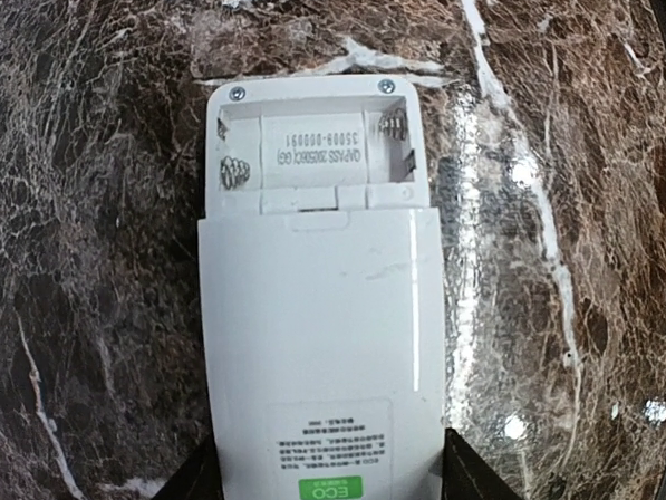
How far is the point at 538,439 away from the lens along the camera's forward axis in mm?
97

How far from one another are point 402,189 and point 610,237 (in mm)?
76

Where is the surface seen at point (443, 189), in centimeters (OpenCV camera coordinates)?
(3.0, -1.6, 9.9)

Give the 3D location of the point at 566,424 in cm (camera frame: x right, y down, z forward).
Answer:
(7.4, 5.5, 9.7)

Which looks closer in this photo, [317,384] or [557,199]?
[317,384]

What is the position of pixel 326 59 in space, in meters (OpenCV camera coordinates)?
(-0.002, -0.054, 0.100)

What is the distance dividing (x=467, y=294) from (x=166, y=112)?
0.325 feet

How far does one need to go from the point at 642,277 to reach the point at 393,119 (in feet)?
0.324

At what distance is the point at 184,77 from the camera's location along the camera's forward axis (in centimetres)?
10.0

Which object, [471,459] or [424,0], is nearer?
[471,459]

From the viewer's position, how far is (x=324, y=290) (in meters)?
0.079

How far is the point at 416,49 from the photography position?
10.1 centimetres

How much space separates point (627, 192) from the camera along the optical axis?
0.331 ft

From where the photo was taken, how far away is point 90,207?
0.319ft

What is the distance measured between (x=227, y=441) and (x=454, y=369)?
6.1 centimetres

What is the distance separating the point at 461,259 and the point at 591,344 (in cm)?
5.4

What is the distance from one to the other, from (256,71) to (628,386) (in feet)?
0.515

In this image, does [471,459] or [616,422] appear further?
[616,422]

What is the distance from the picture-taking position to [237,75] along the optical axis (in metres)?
0.100

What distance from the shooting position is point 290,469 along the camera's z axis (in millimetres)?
77

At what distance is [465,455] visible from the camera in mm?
76
